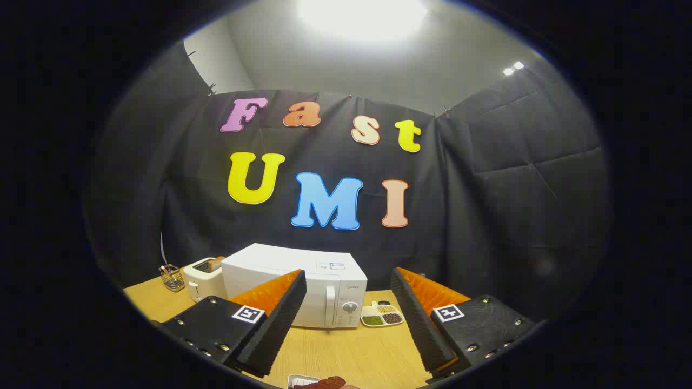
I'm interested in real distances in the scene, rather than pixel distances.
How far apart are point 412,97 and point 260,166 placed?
1198 mm

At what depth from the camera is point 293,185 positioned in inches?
32.99

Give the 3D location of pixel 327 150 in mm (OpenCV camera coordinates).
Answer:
(-123, -309, 894)

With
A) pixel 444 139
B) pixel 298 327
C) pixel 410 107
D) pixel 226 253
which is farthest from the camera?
pixel 410 107

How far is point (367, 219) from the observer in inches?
34.96

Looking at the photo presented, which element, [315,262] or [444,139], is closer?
[315,262]

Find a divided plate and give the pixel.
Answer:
(383,315)

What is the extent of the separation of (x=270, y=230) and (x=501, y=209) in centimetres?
104.1

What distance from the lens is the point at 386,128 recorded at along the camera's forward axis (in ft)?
3.24

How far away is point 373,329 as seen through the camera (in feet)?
1.33

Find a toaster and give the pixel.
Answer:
[203, 278]

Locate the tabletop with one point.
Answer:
(357,350)

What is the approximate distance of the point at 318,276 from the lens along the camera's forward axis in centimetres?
38.4

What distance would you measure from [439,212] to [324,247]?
0.66 m

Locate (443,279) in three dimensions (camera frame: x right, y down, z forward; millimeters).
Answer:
(495, 478, 765)

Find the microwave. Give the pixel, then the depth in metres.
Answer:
(315, 303), 0.373 metres

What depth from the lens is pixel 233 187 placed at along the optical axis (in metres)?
0.76

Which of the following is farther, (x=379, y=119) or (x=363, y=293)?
(x=379, y=119)

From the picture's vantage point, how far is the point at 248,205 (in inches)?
30.55

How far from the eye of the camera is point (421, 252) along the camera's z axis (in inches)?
35.15

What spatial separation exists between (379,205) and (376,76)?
3.614 feet
